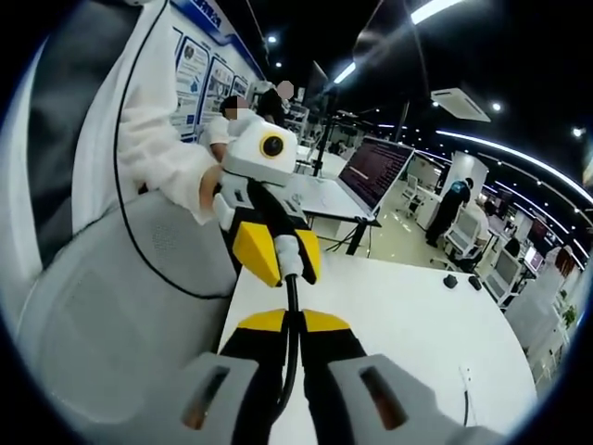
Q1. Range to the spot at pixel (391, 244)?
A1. 255.8cm

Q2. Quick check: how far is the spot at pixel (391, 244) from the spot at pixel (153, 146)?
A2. 285.1cm

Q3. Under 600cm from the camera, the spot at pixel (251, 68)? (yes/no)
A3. Yes

